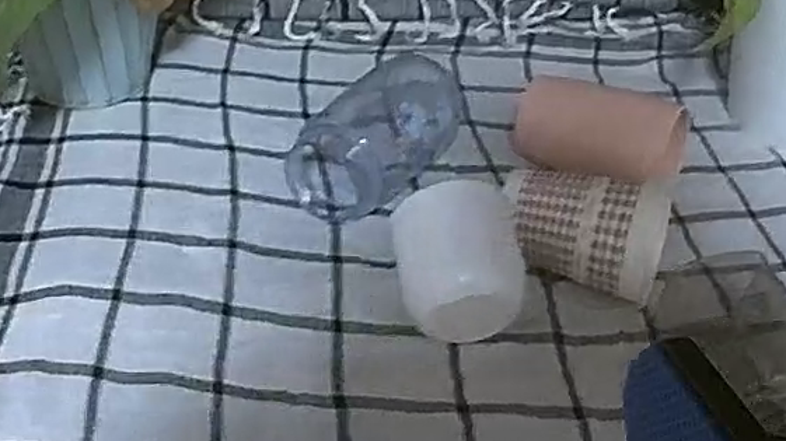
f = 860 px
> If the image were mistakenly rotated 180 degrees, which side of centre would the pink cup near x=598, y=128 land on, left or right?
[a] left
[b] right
[a]
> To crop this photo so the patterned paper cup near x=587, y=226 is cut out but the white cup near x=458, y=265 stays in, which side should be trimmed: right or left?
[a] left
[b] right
[b]
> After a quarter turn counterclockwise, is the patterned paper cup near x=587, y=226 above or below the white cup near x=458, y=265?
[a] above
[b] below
[a]
